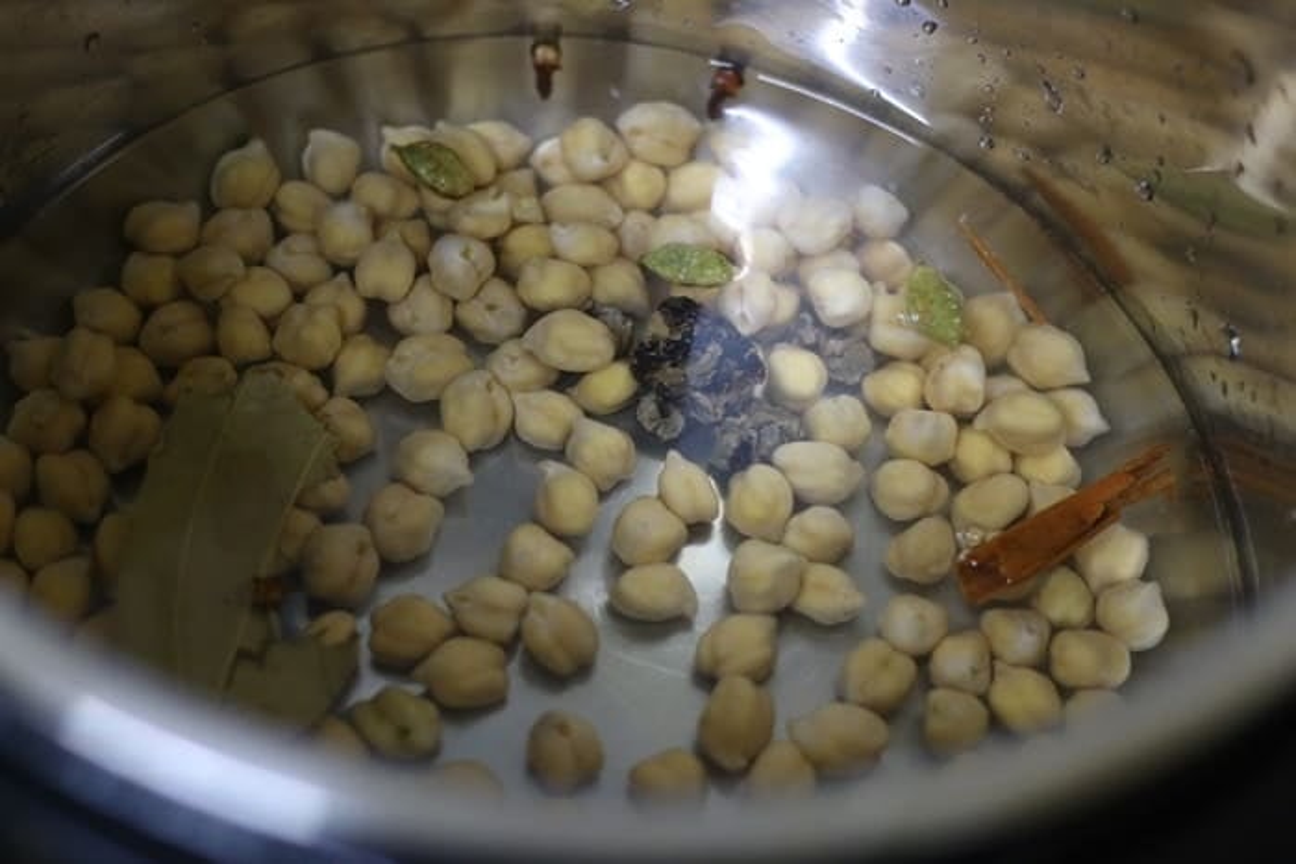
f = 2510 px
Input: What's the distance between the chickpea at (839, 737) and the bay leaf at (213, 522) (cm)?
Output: 9.3 cm
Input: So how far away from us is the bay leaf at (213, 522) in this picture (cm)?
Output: 35.3 cm
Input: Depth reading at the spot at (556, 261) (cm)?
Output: 38.8 cm
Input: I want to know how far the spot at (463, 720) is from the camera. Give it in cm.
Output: 35.1 cm
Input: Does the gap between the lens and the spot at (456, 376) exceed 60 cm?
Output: no
